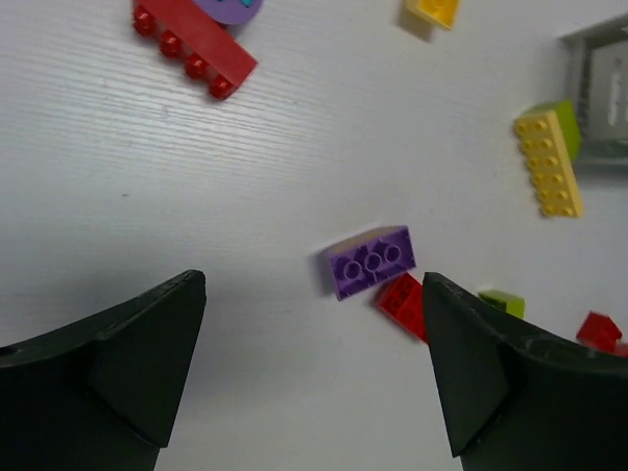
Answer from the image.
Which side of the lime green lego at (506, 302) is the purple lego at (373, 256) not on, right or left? Right
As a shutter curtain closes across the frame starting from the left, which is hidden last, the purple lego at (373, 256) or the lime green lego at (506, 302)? The lime green lego
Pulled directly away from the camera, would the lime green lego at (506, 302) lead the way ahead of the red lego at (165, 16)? Yes
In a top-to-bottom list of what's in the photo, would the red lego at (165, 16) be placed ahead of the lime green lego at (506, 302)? Yes
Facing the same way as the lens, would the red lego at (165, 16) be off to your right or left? Left
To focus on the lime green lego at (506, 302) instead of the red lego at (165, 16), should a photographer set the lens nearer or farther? Farther
